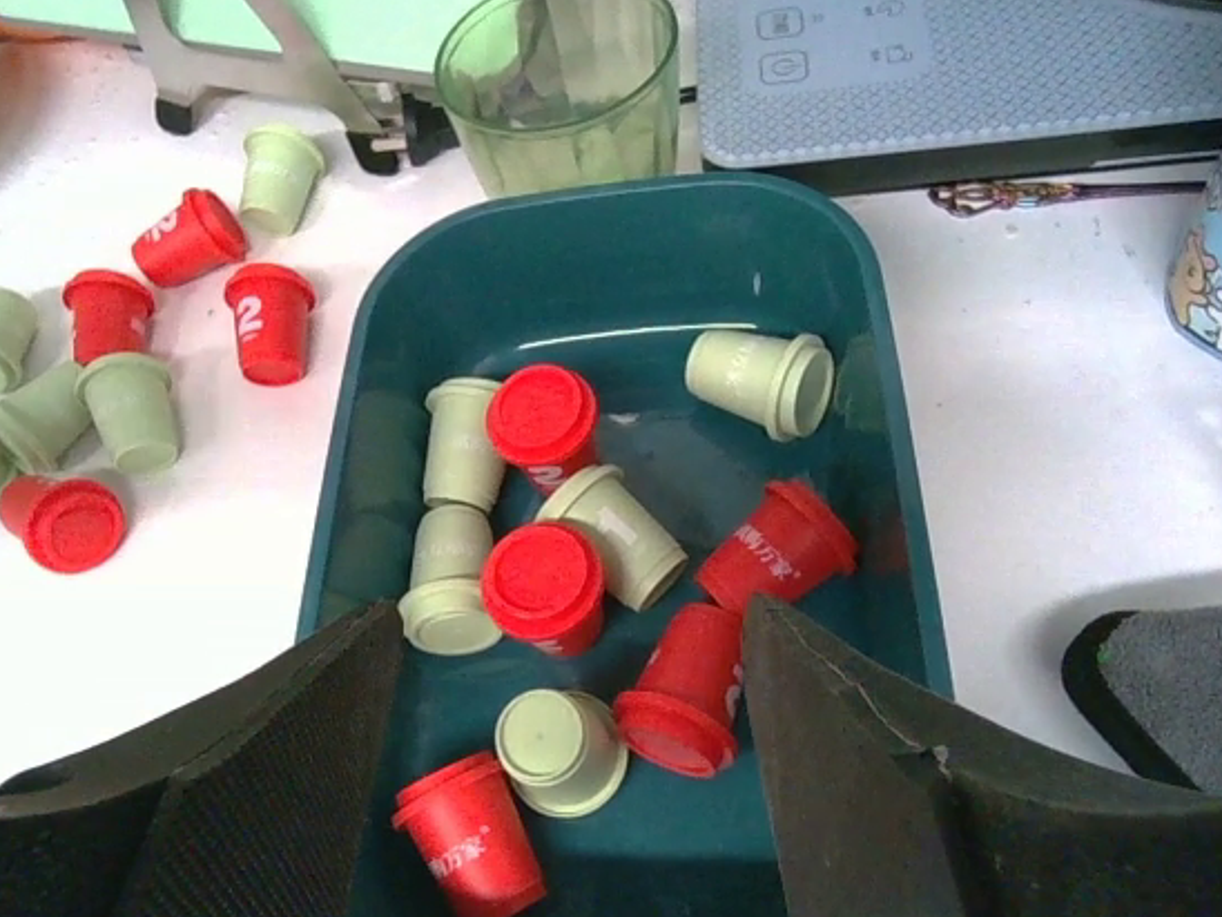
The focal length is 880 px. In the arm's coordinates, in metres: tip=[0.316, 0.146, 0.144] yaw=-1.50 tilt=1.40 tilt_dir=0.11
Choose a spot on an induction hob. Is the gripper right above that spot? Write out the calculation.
Induction hob: pixel (839, 83)
Going straight down, the gripper lands at: (649, 794)
Offset right in the image ≈ 0.088 m
Offset up in the image ≈ 0.235 m
Image right, in the arm's axes = (cos(yaw), sin(yaw)) = (cos(-1.50), sin(-1.50)) = (0.071, -0.997)
Image up, in the arm's axes = (-sin(yaw), cos(yaw)) = (0.997, 0.071)
Move = offset right × image right + offset up × image up = 0.088 × (0.071, -0.997) + 0.235 × (0.997, 0.071) = (0.241, -0.071) m
New position = tip + move = (0.316, 0.146) + (0.241, -0.071) = (0.557, 0.075) m
Length of the move = √(0.241² + (-0.071)²) = 0.251 m
Lined up (within 0.02 m)? 0.251 ≥ 0.02, so no
